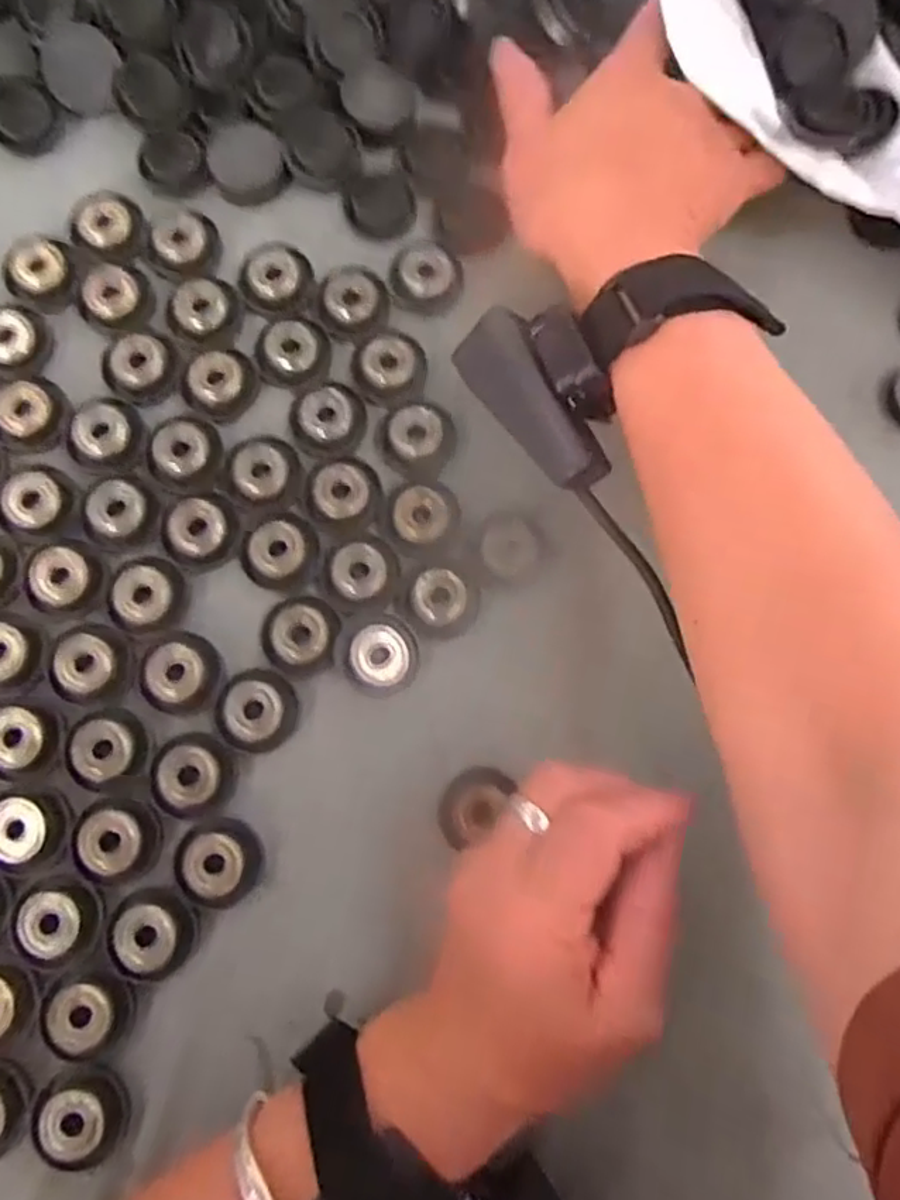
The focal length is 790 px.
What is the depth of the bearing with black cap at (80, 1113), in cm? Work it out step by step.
Edges: (79, 1071), (79, 1171)
True span ~ 3.5 cm
Apparent span = 1171 - 1071 = 100 px
Distance = focal length * true span / apparent span = 790 * 3.5 / 100 = 27.6 cm
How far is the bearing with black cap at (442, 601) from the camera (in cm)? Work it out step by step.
Edges: (442, 564), (442, 639)
True span ~ 3.0 cm
Apparent span = 639 - 564 = 75 px
Distance = focal length * true span / apparent span = 790 * 3.0 / 75 = 31.6 cm
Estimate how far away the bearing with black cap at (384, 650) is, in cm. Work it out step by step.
Edges: (383, 616), (383, 693)
True span ~ 3.0 cm
Apparent span = 693 - 616 = 77 px
Distance = focal length * true span / apparent span = 790 * 3.0 / 77 = 30.8 cm
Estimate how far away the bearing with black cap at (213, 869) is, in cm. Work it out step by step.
Edges: (222, 819), (222, 910)
True span ~ 3.4 cm
Apparent span = 910 - 819 = 91 px
Distance = focal length * true span / apparent span = 790 * 3.4 / 91 = 29.5 cm
